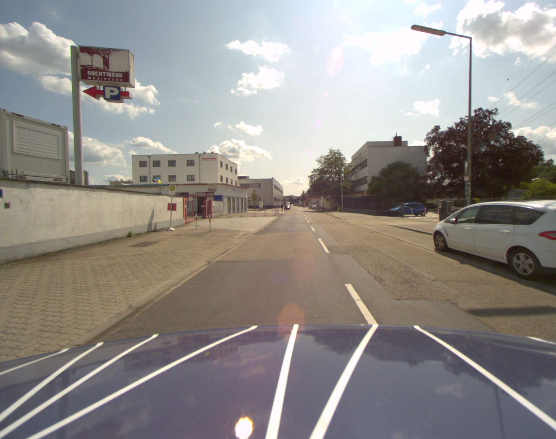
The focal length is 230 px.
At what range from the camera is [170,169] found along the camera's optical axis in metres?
57.6

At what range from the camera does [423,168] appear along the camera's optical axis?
4164 cm

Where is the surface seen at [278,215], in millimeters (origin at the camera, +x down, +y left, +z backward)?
(-636, -262, -33052)

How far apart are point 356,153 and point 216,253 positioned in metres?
57.4

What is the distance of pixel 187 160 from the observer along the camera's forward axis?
57.1 meters

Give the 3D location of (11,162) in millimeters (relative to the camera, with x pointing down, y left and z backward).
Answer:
(-2532, 11571, -11131)

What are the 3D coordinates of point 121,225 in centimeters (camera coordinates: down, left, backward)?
(24, 640, -1029)

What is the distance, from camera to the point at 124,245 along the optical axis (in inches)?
379

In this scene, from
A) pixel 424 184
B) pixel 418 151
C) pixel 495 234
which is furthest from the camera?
pixel 418 151

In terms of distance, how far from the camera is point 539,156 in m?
25.3

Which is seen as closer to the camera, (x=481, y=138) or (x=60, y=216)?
(x=60, y=216)

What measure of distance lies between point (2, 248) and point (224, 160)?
5693 cm

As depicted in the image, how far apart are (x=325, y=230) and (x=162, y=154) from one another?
55.0 metres

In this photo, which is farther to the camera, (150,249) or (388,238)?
(388,238)

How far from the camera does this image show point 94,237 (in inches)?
345

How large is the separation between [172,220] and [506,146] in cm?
4067

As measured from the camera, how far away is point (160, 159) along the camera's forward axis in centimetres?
5901

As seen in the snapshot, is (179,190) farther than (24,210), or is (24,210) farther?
(179,190)

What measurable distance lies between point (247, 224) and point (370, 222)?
33.8ft

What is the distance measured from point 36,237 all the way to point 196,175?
53.1 metres

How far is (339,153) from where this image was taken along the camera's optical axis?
51830 mm

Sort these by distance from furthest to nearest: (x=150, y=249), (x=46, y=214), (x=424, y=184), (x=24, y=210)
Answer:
1. (x=424, y=184)
2. (x=150, y=249)
3. (x=46, y=214)
4. (x=24, y=210)

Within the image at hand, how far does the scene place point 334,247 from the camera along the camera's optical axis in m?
8.68
